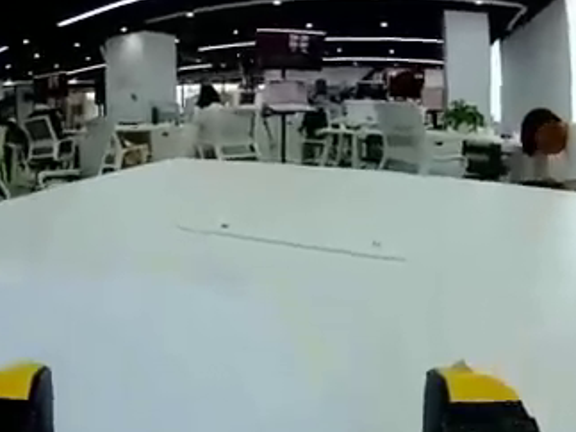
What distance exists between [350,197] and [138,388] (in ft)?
1.810

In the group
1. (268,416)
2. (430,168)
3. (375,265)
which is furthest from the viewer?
(430,168)

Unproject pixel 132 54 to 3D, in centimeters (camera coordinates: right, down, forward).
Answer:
(-222.6, -238.8, 481.5)

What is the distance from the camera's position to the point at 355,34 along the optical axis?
5.398 metres

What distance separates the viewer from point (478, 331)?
267 millimetres

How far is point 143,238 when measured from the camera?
0.462 meters

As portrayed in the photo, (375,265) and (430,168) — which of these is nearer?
(375,265)

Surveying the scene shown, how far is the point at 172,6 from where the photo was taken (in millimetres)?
4640

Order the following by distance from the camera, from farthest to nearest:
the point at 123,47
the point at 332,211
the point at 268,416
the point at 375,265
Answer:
the point at 123,47 > the point at 332,211 > the point at 375,265 > the point at 268,416

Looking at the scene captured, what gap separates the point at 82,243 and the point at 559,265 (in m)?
0.607

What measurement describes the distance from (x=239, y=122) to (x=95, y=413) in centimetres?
371.2

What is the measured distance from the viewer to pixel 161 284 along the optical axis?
1.116 feet

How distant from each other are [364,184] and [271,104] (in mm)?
2360

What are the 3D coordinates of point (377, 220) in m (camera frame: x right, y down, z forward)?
(0.134, 0.007, 0.555)

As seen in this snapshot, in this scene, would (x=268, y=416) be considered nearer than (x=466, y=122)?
Yes

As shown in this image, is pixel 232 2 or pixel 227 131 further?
pixel 232 2

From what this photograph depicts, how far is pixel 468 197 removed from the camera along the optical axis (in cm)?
71.7

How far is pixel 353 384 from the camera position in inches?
8.51

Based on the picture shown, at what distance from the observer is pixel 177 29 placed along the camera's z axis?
5.002 meters

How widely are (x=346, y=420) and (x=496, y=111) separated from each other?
696.0cm

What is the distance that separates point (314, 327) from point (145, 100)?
5.486 metres

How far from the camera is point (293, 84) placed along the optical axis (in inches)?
116.71

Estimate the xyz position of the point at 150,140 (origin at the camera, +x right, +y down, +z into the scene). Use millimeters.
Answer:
(-1369, -765, 3544)
